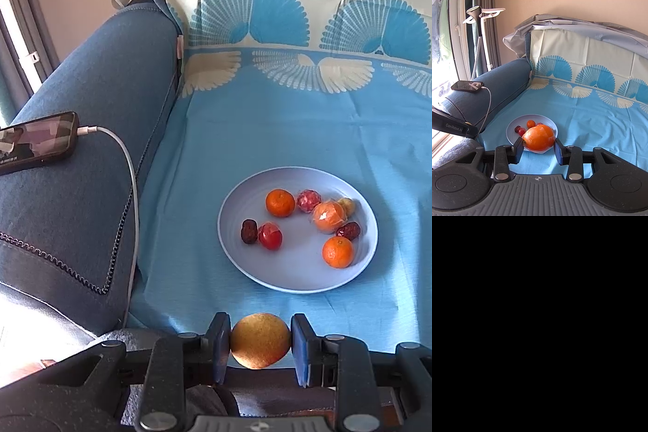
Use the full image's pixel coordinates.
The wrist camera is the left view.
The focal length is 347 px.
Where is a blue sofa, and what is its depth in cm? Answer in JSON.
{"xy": [78, 187], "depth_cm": 32.0}
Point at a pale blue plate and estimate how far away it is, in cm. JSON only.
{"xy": [240, 248], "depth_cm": 41.7}
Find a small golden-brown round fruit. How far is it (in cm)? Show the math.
Pixel: (259, 341)
Endpoints: (260, 313), (260, 368)
Apparent size = 368 - 313 = 55 px
Real size ~ 2.2 cm
Distance from the camera = focal length * real size / apparent size = 347 * 2.2 / 55 = 13.9 cm
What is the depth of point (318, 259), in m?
0.413
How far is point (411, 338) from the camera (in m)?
0.347
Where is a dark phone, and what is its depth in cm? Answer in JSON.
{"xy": [16, 146], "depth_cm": 30.2}
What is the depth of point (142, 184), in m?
0.467
